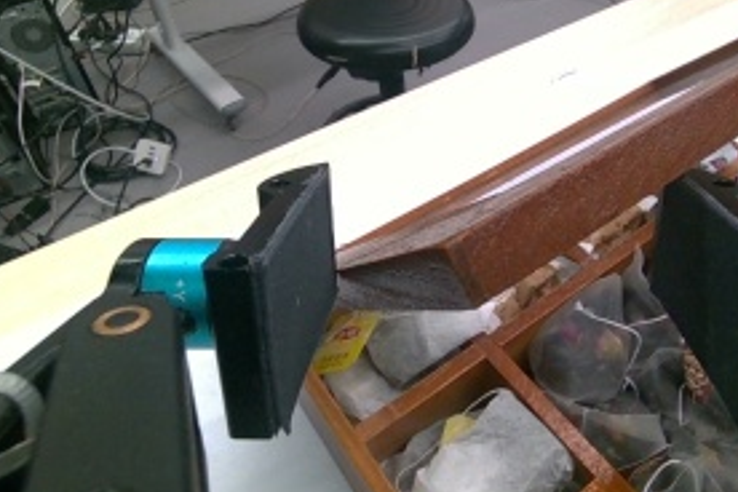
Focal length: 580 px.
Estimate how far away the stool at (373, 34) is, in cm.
98.6
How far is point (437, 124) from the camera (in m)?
0.437
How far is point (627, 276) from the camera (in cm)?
25.7
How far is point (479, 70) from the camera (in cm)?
49.1
